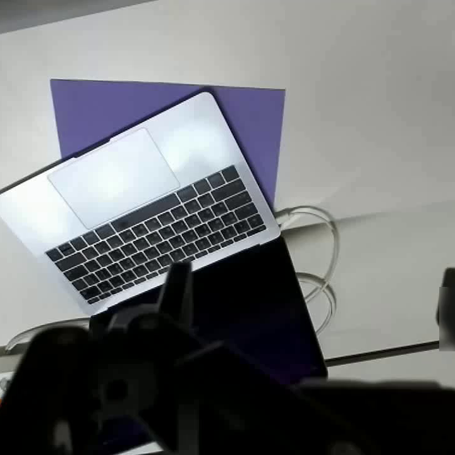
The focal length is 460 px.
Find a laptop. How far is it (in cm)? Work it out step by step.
Position in the image: (149, 203)
Endpoints: (39, 263), (246, 161)
Span in the image = sqrt((246 - 39)^2 + (263 - 161)^2) = 231 px
Real span ≈ 30.7 cm
Distance from the camera = focal length * real span / span in the image = 460 * 30.7 / 231 = 61.1 cm
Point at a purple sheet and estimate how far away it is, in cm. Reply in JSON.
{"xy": [101, 106], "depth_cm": 51.9}
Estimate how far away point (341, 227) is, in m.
0.627
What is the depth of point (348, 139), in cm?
55.9
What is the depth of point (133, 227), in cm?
59.6
